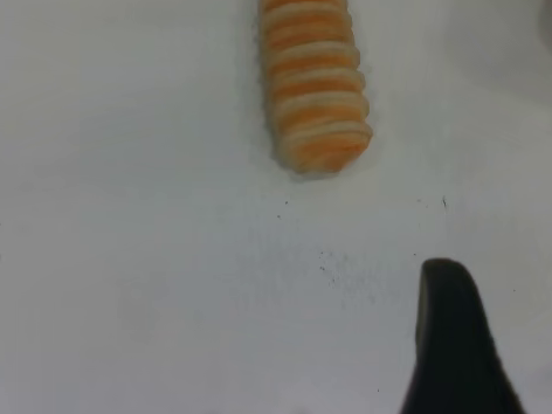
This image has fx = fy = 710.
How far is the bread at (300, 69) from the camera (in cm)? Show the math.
Physical size ~ 6.3 cm
Edge pixels: (264, 76), (359, 60)
Size in pixels = sqrt((359 - 264)**2 + (76 - 60)**2) = 96 px
Depth = focal length * physical size / size in pixels = 710 * 6.3 / 96 = 46.6 cm
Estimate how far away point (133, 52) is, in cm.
48.1
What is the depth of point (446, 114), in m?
0.493
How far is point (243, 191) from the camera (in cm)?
45.2
